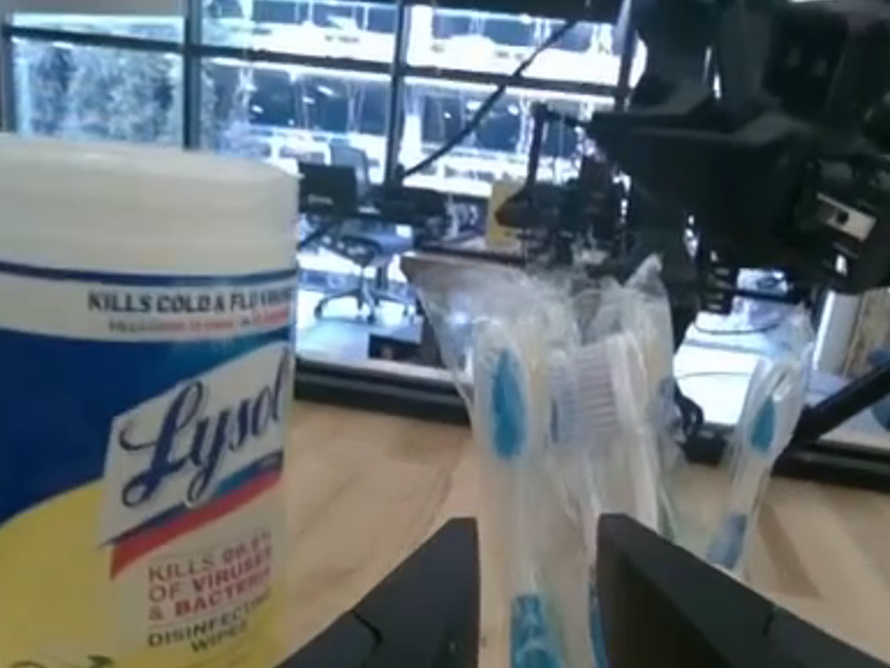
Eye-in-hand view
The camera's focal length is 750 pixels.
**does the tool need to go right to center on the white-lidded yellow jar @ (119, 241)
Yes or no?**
no

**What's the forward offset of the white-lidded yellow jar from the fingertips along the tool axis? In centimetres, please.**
11.4 cm

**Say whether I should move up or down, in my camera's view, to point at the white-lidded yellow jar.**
up

